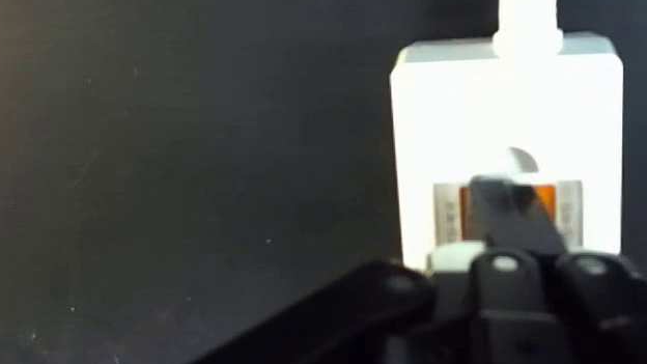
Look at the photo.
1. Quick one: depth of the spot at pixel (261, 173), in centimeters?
About 22 centimeters.
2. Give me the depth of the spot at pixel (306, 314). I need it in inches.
I'd estimate 4 inches.
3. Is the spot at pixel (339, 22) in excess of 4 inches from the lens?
Yes
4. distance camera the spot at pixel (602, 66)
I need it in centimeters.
16 centimeters from the camera.
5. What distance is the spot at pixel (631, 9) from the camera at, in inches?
That's 7 inches.
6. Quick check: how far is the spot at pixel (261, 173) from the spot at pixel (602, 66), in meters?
0.10 meters
